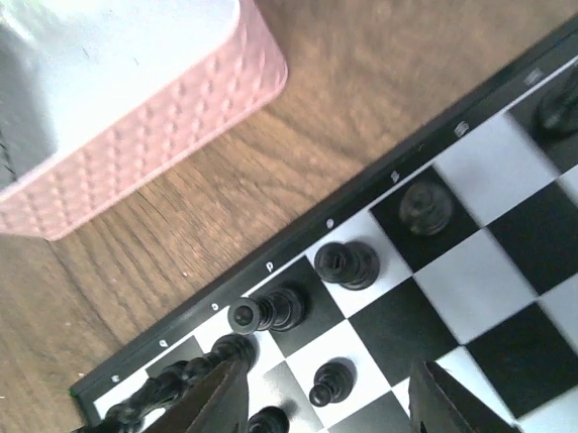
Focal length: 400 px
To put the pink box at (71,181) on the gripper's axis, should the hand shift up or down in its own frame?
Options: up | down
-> up
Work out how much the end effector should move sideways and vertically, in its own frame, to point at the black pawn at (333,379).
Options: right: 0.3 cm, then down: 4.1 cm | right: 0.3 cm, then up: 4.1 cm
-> right: 0.3 cm, then down: 4.1 cm
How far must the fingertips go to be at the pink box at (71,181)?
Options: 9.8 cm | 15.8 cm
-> 15.8 cm
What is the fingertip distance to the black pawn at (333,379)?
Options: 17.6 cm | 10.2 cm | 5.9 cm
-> 5.9 cm
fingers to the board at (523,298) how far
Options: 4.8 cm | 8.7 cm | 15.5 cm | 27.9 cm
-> 8.7 cm
